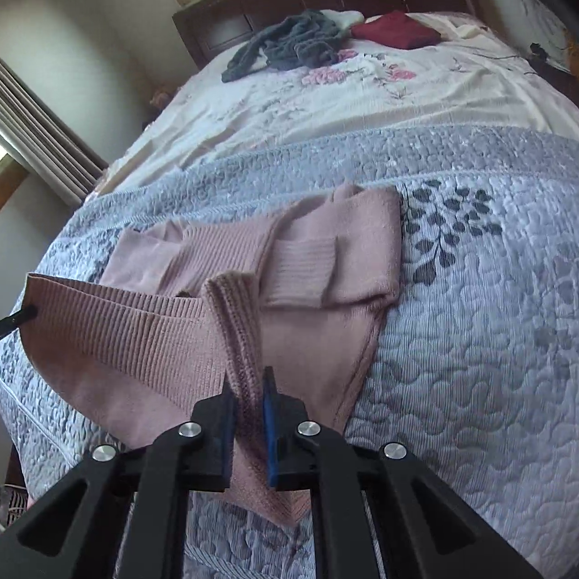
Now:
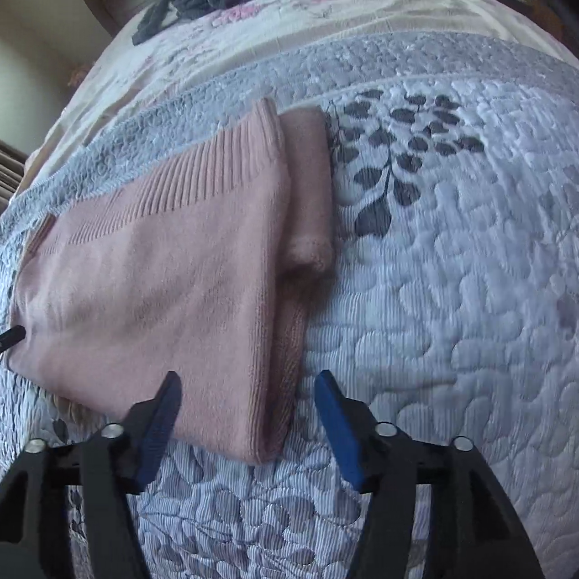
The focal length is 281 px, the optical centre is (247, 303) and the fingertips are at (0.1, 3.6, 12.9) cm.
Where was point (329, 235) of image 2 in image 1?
[398, 279]
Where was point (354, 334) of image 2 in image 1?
[408, 339]
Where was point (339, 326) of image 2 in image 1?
[400, 334]
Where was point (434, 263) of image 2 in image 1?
[459, 303]
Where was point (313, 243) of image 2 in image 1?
[388, 281]
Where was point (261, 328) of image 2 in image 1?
[350, 328]
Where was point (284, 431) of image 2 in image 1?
[356, 397]
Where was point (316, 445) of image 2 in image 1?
[379, 407]
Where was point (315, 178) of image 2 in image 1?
[391, 241]
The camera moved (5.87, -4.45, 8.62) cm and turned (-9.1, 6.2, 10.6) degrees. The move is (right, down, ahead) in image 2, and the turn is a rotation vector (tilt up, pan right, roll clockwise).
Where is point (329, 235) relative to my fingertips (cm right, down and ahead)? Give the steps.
Match in image 1: (398, 279)
Lens distortion: too large to triangulate
Depth ≈ 15.9 cm
Right of the camera ≈ 4.9 cm
Down from the camera ≈ -4.0 cm
From the fingertips = (right, down, depth) - fingertips = (4.9, -4.0, 15.9) - (0.1, 3.6, 12.9) = (4.8, -7.6, 3.0) cm
Between the fingers? no
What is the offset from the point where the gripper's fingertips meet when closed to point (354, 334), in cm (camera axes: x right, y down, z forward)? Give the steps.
Match in image 1: (408, 339)
Lens distortion: large, but it mostly cancels out here
With the camera's turn undone = (408, 339) rotated by (9.1, -6.2, -10.6) degrees = (370, 268)
Disparity in y = 268 - 334 = -66 px
Pixels from centre = 268 - 303 = -35 px
Depth = (focal length × move down - pixels from centre × move ahead) / disparity = (281 × (-4.45) - (-35) × 8.62) / (-66) = (-1250.45 - (-301.7)) / (-66) = -948.75 / (-66) = 14.4 cm
Right of the camera ≈ 5.8 cm
Down from the camera ≈ 1.7 cm
From the fingertips = (right, down, depth) - fingertips = (5.8, 1.7, 14.4) - (0.1, 3.6, 12.9) = (5.7, -1.9, 1.5) cm
Between the fingers? no
